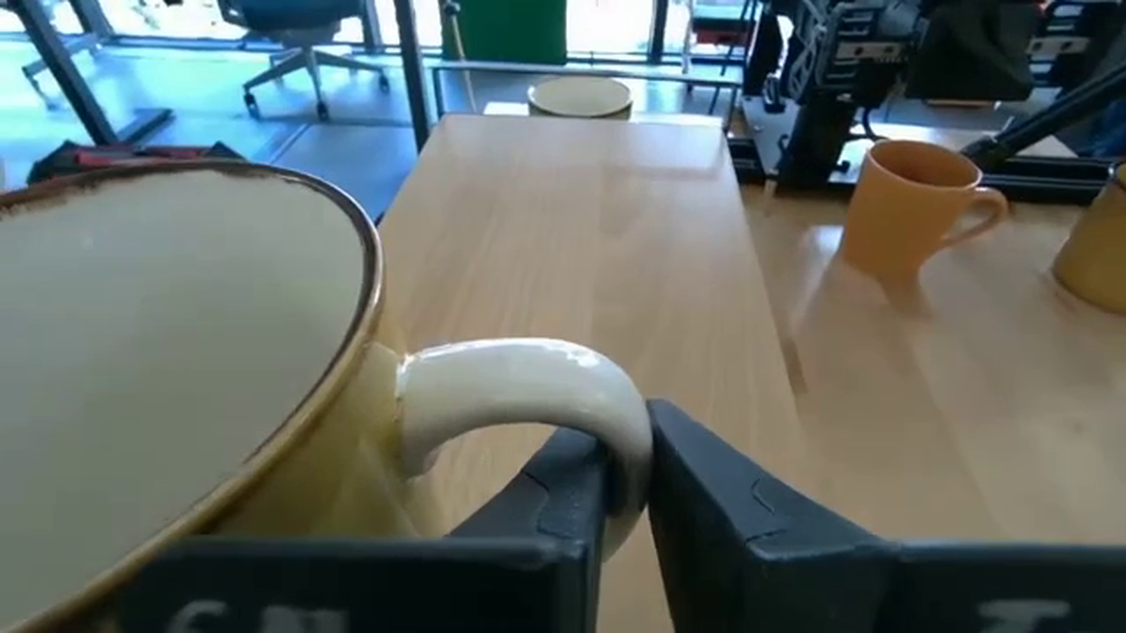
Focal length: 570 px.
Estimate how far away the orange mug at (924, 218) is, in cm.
48.9
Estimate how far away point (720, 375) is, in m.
0.230
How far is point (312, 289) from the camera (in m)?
0.089
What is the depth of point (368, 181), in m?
2.208
